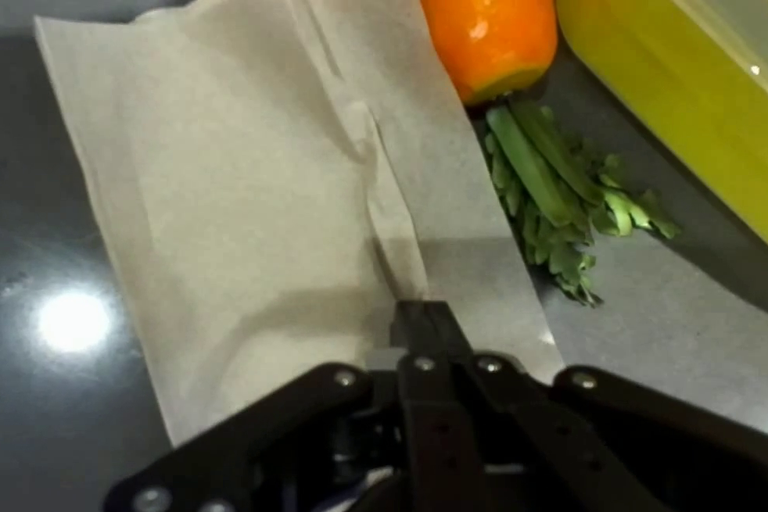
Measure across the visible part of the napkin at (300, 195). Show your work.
Actual size ≈ 11.7 cm
Opposite edges: (110, 259), (476, 138)
Size in the image = √((476 − 110)² + (259 − 138)²) = 385 px
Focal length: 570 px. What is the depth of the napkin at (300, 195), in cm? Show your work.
Depth = focal length × actual size ÷ size in the image = 570 × 11.7 ÷ 385 = 17.3 cm
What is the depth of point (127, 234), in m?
0.178
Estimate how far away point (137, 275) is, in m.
0.178
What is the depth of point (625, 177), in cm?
19.1
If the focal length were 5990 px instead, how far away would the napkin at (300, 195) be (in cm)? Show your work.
Depth = focal length × actual size ÷ size in the image = 5990 × 11.7 ÷ 385 = 182.0 cm
